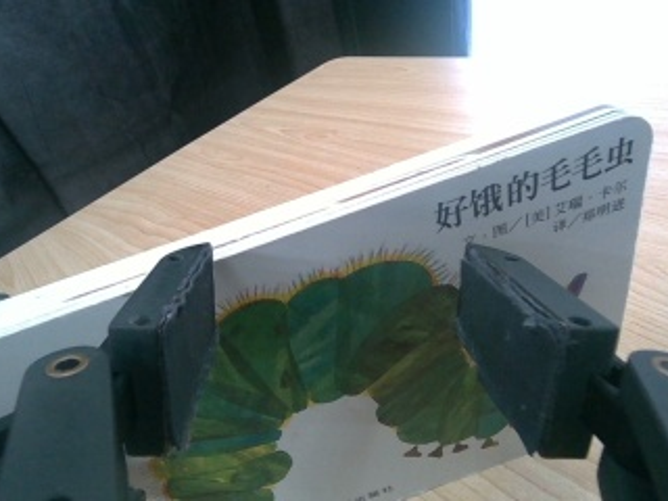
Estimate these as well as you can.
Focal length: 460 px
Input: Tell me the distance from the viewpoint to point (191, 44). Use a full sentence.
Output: Point (191, 44) lies at roughly 115 cm from the camera.
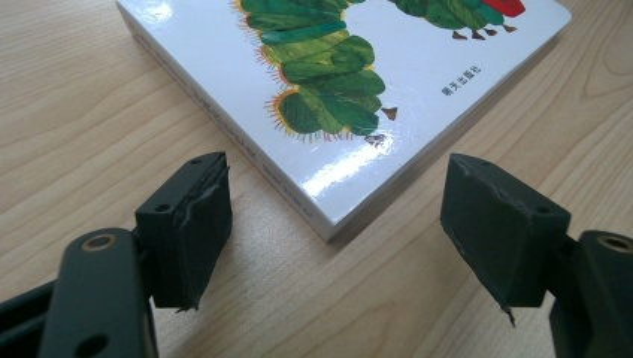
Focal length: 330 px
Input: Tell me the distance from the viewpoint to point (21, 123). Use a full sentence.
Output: Point (21, 123) lies at roughly 12 cm from the camera.
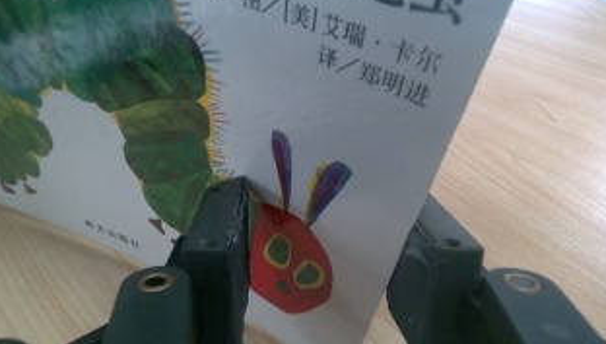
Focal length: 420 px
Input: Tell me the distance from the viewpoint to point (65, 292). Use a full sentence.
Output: Point (65, 292) lies at roughly 15 cm from the camera.
